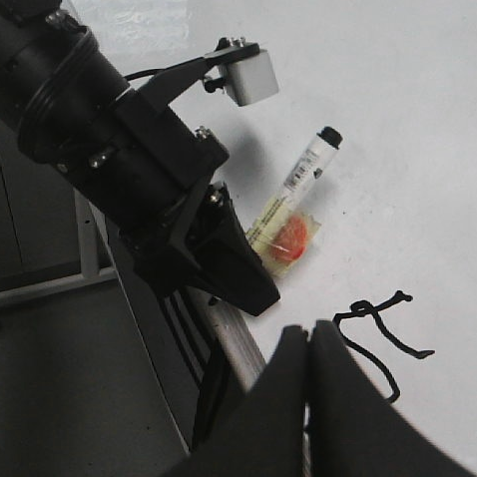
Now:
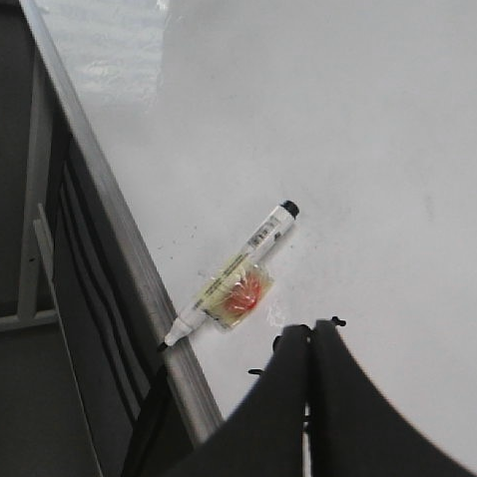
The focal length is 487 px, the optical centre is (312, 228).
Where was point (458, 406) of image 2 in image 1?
out of view
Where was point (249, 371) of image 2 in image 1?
hidden
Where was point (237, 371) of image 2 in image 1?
hidden
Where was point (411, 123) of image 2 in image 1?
[475, 55]
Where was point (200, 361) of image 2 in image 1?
[256, 340]
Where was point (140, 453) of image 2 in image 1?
[208, 410]
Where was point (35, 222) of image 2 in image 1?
hidden
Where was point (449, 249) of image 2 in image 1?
out of view
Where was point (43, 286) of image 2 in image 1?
[101, 246]
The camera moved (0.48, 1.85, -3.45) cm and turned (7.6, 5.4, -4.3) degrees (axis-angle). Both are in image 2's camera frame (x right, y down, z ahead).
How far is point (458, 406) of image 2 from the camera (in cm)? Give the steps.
In image 1: out of view, so can't triangulate
Depth by eye ~ 26.5 cm
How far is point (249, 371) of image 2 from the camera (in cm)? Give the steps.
In image 1: hidden, so can't triangulate
Depth by eye ~ 31.6 cm
